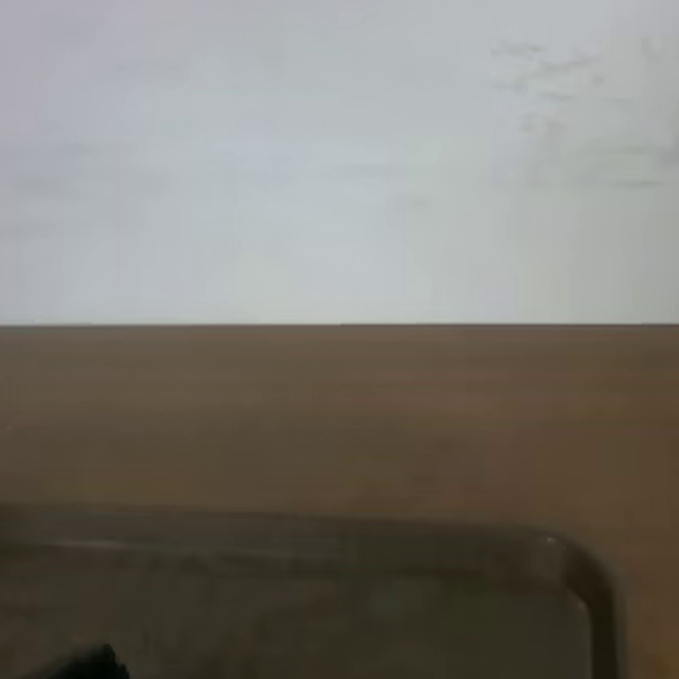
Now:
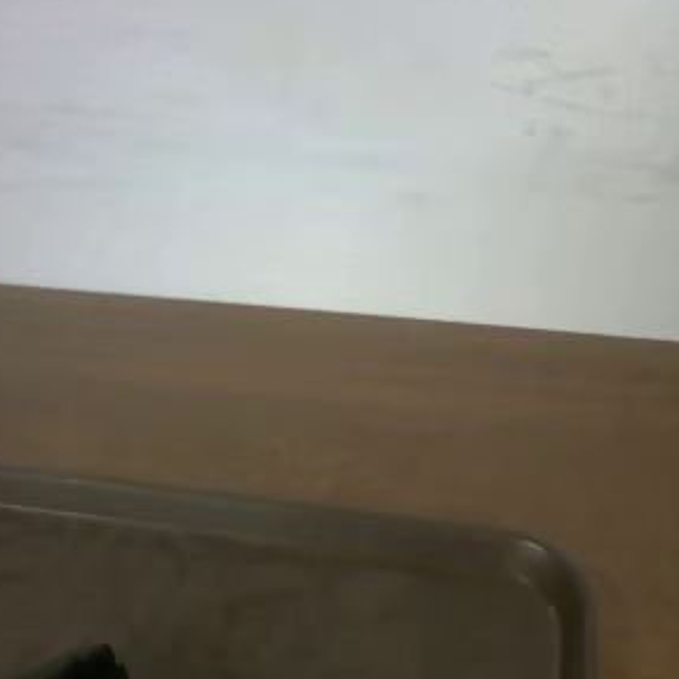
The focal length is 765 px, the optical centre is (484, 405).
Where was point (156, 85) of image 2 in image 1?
[154, 116]
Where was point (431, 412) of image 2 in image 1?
[448, 415]
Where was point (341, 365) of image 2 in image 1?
[357, 376]
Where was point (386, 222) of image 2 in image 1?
[390, 230]
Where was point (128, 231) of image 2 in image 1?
[139, 262]
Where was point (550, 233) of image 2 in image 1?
[555, 227]
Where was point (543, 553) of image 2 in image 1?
[565, 548]
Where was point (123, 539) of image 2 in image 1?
[153, 565]
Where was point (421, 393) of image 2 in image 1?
[438, 397]
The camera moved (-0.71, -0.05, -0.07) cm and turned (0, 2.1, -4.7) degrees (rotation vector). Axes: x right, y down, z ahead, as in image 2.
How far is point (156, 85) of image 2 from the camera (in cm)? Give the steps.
In image 1: (154, 116)
Lens distortion: small
Without the rotation = (154, 116) rotated by (0, -2.1, 4.7) degrees = (146, 84)
Shift in x = 146 − 156 = -10 px
Pixels from centre = 146 − 484 = -338 px
Depth = (focal length × move right − pixels from centre × move ahead) ÷ shift = (765 × (-0.71) − (-338) × (-0.07)) ÷ (-10) = (-543.15 − 23.66) ÷ (-10) = -566.81 ÷ (-10) = 56.7 cm
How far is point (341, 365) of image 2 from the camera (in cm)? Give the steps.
In image 1: (357, 376)
Lens distortion: small
Without the rotation = (357, 376) rotated by (0, -2.1, 4.7) degrees = (331, 364)
Shift in x = 331 − 341 = -10 px
Pixels from centre = 331 − 484 = -153 px
Depth = (focal length × move right − pixels from centre × move ahead) ÷ shift = (765 × (-0.71) − (-153) × (-0.07)) ÷ (-10) = (-543.15 − 10.71) ÷ (-10) = -553.86 ÷ (-10) = 55.4 cm
